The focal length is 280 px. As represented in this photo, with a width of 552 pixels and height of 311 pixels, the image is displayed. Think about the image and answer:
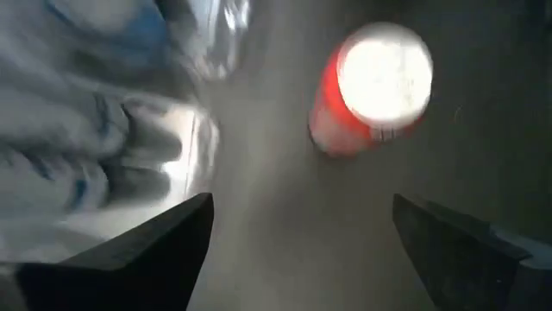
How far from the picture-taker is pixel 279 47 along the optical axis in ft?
1.00

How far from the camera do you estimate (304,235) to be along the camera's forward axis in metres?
0.28

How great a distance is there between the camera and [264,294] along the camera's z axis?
0.901ft

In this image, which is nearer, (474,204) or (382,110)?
(382,110)

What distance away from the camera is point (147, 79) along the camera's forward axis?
0.970 feet

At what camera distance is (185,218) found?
3.31 inches

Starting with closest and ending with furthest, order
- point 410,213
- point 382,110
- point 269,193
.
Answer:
1. point 410,213
2. point 382,110
3. point 269,193

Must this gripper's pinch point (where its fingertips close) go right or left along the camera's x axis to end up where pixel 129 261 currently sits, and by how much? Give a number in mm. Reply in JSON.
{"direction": "left", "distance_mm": 41}

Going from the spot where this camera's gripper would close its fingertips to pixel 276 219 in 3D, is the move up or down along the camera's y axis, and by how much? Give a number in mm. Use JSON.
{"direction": "down", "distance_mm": 43}

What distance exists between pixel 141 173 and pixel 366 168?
0.764 feet

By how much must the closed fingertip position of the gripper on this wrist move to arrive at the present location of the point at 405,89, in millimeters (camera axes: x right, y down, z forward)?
(69, -61, 62)

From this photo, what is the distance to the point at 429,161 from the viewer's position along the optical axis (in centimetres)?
29.5

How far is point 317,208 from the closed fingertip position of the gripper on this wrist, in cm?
18.2

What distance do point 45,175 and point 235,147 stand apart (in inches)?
7.65

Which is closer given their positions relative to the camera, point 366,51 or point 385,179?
point 366,51

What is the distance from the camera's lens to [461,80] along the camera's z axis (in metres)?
0.31

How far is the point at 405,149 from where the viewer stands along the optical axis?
0.30 metres

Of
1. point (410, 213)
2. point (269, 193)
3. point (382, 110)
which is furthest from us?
point (269, 193)

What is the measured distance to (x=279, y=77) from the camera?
0.30m

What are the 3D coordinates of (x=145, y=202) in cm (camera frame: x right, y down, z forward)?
(-13.4, 4.5, 28.1)

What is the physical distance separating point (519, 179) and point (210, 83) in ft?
1.13

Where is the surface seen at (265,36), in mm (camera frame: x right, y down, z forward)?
(-14, -133, 305)

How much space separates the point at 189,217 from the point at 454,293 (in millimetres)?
79

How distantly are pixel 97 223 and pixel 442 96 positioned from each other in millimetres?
386

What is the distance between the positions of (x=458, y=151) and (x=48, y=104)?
43.5 centimetres

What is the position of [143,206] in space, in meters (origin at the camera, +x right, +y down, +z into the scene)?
(-0.136, 0.048, 0.280)

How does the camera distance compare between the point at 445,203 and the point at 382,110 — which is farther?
the point at 445,203
